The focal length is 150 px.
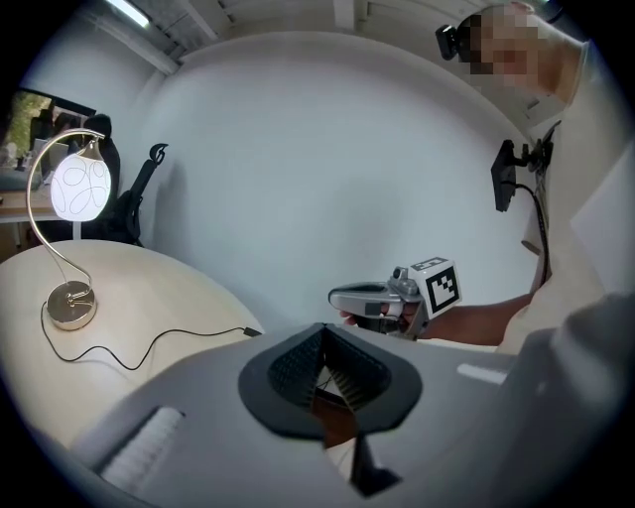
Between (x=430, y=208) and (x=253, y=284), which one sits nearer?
(x=430, y=208)

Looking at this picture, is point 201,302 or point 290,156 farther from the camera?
point 290,156

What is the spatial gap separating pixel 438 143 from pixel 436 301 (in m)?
0.996

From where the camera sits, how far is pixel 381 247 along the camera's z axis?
73.4cm

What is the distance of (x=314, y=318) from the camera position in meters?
0.817

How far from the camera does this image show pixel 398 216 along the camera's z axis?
2.325 ft

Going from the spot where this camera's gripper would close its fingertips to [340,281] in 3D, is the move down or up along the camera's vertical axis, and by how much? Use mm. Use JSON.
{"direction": "down", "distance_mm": 104}

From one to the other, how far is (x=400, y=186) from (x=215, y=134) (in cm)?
128.5

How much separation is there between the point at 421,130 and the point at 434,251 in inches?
28.18

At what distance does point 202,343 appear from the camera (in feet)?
0.984

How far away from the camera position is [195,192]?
854 mm

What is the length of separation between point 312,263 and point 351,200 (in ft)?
1.260

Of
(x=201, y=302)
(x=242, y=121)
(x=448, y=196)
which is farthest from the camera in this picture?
(x=242, y=121)

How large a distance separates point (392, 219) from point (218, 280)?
1.113m

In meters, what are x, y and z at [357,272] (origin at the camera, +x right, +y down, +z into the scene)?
(0.197, 0.109, 0.761)

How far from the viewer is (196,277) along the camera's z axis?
1.653ft

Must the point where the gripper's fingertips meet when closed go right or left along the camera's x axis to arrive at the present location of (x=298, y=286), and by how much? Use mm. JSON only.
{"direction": "left", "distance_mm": 127}

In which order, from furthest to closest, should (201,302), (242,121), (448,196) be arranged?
(242,121) → (448,196) → (201,302)

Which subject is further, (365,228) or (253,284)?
(253,284)

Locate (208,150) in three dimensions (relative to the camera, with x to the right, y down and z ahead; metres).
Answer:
(-0.798, -0.730, 0.813)

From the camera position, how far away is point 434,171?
0.656 metres

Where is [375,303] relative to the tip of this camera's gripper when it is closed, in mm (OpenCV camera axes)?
(73, 22, 94)

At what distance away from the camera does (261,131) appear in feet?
2.475

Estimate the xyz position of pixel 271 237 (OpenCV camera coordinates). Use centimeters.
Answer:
(-26.7, -7.6, 80.5)

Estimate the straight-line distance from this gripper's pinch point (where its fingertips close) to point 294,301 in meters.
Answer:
0.764

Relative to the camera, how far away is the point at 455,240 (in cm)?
67.2

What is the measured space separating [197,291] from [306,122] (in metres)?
1.007
